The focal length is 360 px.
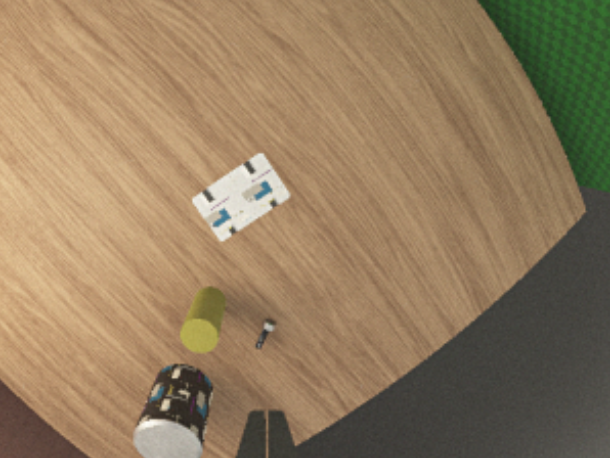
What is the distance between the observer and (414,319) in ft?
1.351

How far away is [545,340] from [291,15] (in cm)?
189.5

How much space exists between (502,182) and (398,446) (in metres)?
1.652

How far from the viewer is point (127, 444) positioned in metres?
0.410

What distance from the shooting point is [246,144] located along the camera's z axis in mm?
348

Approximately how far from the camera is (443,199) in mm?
384

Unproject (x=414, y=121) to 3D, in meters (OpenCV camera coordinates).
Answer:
(0.117, -0.115, 0.362)

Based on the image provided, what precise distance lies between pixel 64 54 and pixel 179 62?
13.5 cm

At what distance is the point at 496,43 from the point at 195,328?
1.487 ft

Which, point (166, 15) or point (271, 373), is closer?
point (166, 15)

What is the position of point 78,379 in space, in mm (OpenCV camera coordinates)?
(-298, 193, 379)

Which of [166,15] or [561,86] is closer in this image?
[166,15]

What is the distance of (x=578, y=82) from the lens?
0.351 meters

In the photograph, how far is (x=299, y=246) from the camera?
1.235 feet

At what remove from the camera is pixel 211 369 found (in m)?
0.396

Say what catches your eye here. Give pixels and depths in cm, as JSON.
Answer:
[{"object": "bolt", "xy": [265, 332], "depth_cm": 38.1}, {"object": "card", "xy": [240, 197], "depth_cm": 35.8}, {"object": "can", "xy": [175, 418], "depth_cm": 29.5}, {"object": "cylinder", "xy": [203, 319], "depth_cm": 29.8}]

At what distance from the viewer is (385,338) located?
41.3cm
